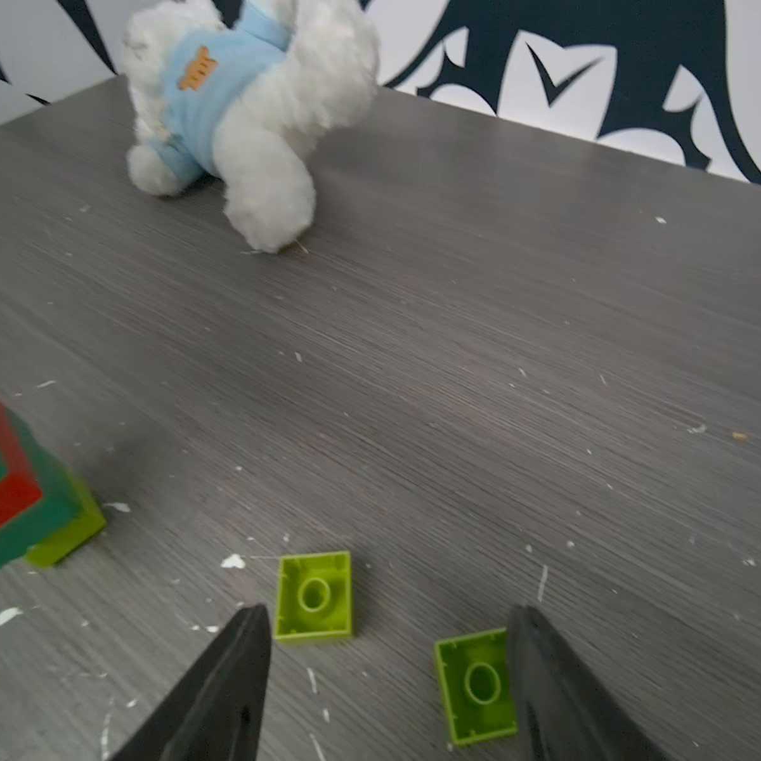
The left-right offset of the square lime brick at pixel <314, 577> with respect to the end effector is 3.8 cm left.
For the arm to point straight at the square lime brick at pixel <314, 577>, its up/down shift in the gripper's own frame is 7.1 cm down.
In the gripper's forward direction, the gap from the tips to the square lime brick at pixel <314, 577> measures 7.3 cm.
